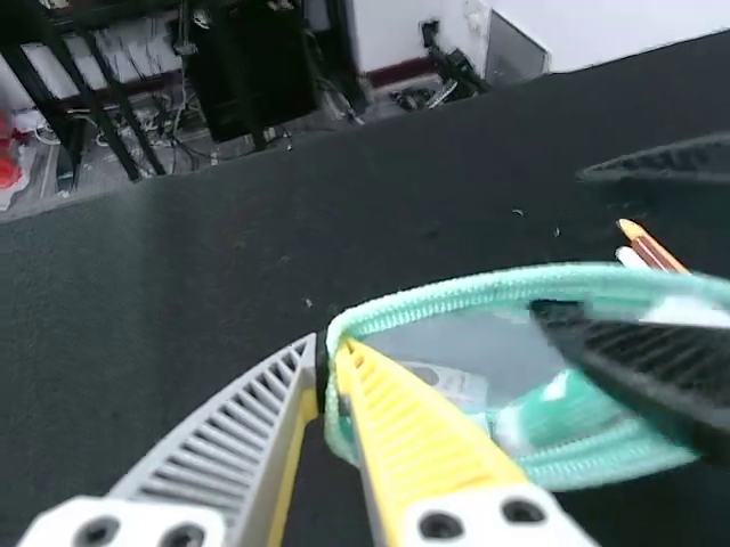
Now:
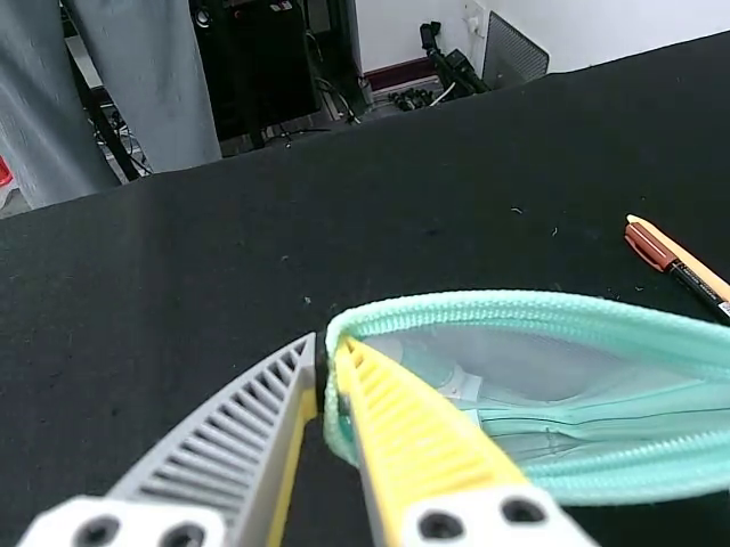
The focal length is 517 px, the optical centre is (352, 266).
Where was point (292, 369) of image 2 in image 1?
[293, 370]
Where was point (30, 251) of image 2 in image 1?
[32, 255]
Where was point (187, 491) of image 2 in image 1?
on the gripper
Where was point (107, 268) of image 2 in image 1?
[109, 271]
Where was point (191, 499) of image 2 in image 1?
on the gripper
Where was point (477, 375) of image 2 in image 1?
[476, 376]
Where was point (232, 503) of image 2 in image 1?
on the gripper
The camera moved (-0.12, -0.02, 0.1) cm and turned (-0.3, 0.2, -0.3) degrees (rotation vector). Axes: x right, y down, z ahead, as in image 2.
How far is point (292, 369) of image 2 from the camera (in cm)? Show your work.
In image 1: (293, 370)
Lens distortion: small
Without the rotation = (293, 370) rotated by (0.3, -0.2, 0.3) degrees = (291, 367)
Parallax in y = 367 - 369 = -2 px, too small to triangulate
Estimated depth ≈ 12.8 cm
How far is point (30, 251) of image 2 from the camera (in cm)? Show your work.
In image 1: (32, 255)
Lens distortion: small
Without the rotation = (32, 255) rotated by (0.3, -0.2, 0.3) degrees = (30, 251)
Parallax in x = 30 - 30 = 0 px, too small to triangulate
Estimated depth ≈ 34.9 cm
